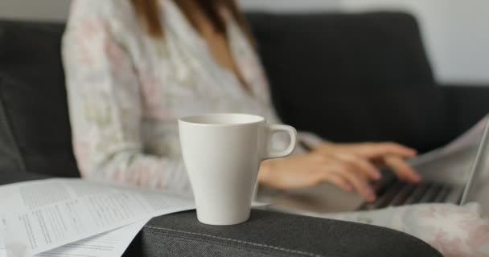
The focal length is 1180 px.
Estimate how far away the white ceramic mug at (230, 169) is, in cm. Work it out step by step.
Edges: (179, 143), (296, 143)
Actual size ~ 10.7 cm
Size in pixels = 296 - 179 = 117 px
Distance from the camera = focal length * actual size / size in pixels = 1180 * 10.7 / 117 = 107.9 cm
